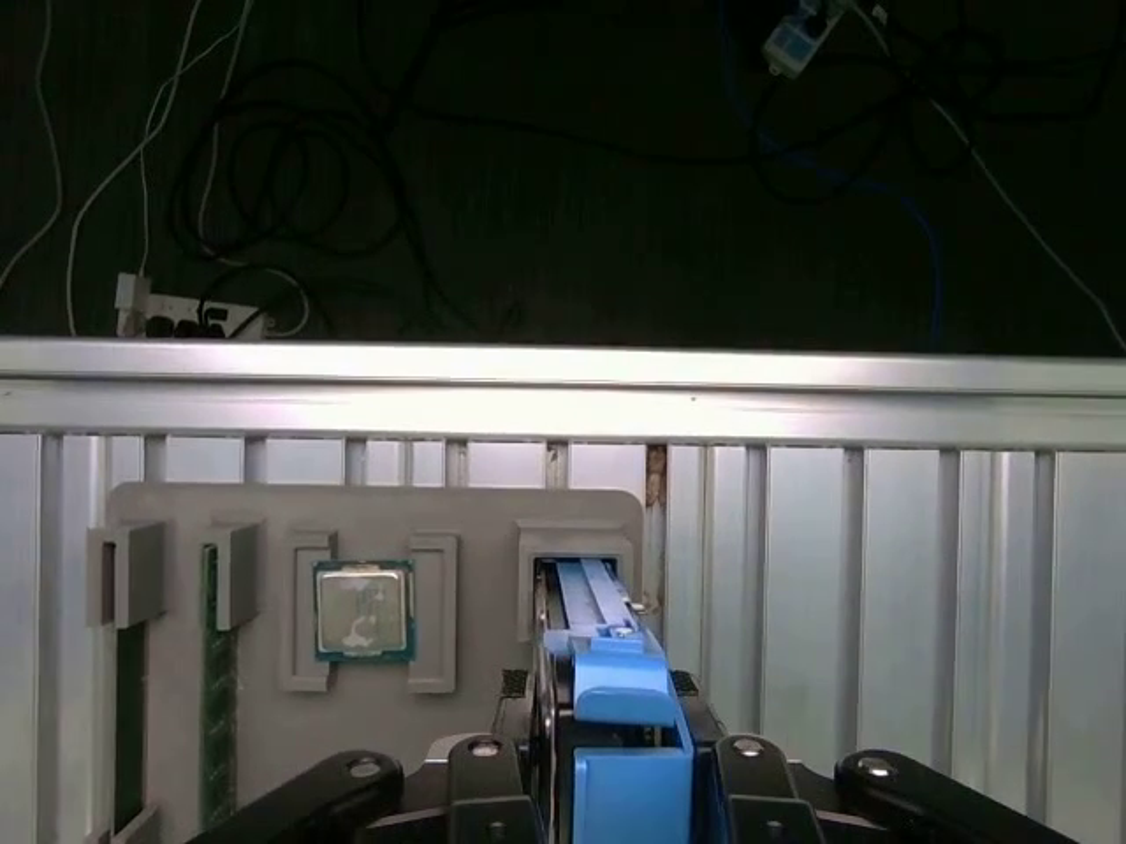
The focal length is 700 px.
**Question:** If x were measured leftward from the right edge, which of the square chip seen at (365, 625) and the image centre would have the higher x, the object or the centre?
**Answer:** the object

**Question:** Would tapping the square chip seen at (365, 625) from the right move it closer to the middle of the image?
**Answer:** no

